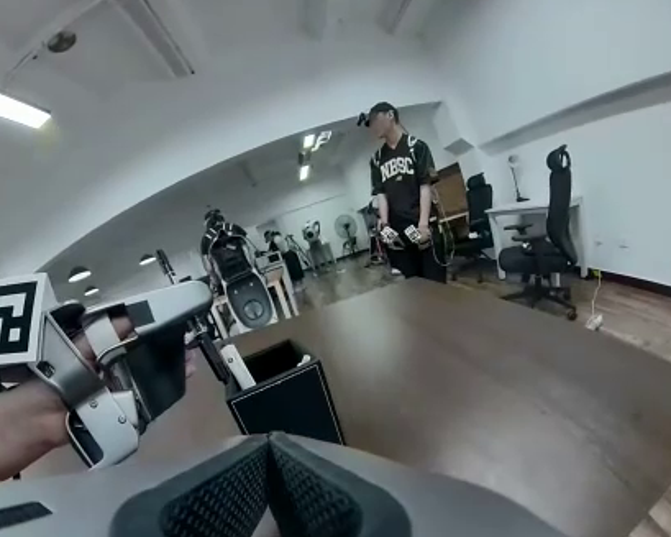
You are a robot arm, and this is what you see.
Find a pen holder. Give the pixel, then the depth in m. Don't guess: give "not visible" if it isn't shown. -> (281, 391), 0.19 metres
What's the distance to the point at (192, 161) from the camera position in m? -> 2.43 metres
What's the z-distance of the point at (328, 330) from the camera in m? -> 0.61 metres
